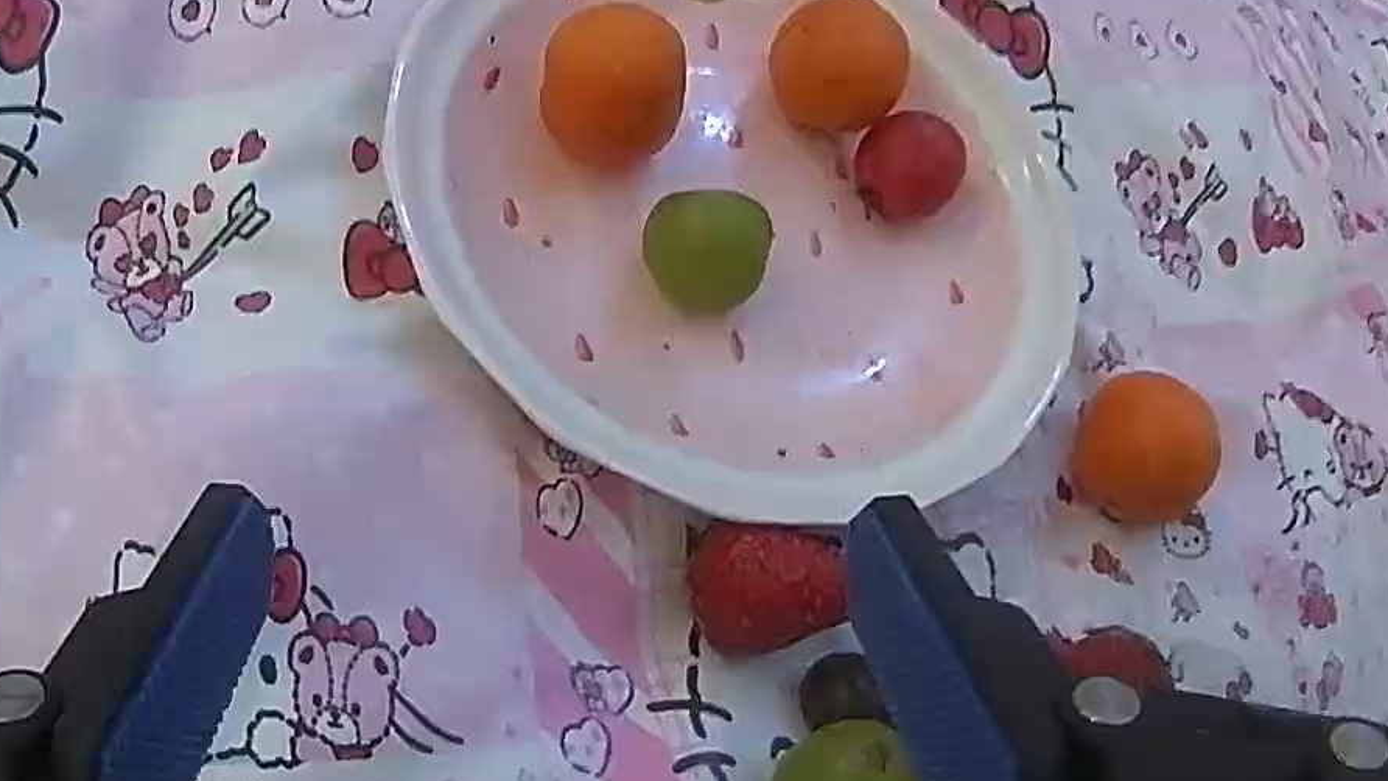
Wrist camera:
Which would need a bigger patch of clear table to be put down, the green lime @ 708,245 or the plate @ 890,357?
the plate
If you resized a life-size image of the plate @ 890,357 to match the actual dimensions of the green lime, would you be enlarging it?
no
